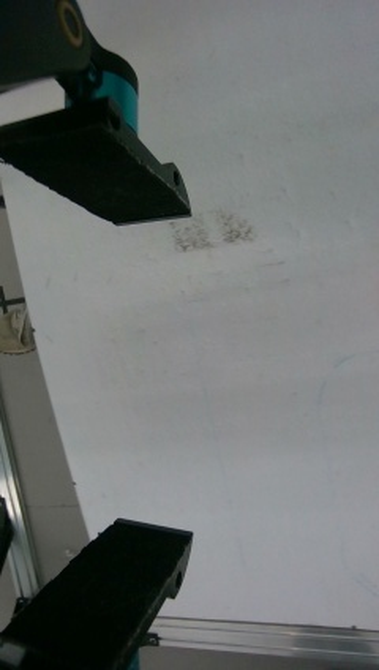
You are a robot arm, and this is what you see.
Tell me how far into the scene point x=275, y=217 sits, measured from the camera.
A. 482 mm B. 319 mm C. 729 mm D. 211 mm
D.
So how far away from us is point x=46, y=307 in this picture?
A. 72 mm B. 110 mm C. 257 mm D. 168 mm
C.
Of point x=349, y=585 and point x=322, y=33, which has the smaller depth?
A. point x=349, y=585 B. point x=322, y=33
B.
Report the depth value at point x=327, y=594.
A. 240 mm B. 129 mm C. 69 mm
A.
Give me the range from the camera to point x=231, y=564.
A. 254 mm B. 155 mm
A.
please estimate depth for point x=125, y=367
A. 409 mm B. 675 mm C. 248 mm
C.
